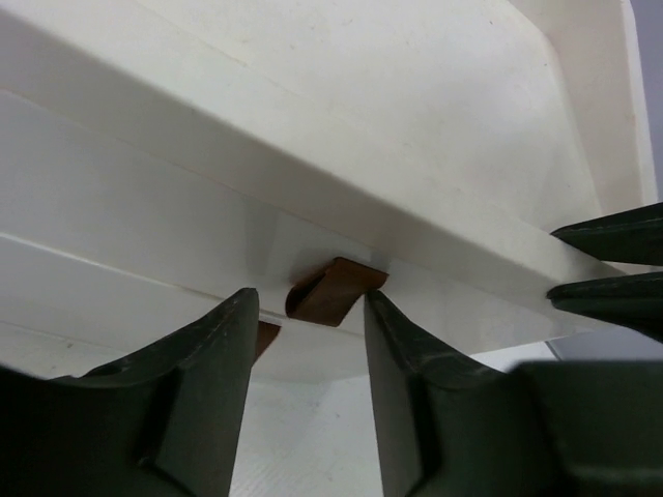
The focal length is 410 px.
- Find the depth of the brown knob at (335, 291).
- Close to 13.6 centimeters.
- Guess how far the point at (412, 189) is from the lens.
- It's 10.1 centimeters away.
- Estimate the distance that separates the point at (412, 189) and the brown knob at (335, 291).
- ~4.8 centimeters
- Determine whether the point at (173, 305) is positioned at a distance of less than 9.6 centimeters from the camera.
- No
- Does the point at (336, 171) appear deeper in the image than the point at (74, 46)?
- Yes
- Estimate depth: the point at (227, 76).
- Around 8.2 centimeters.
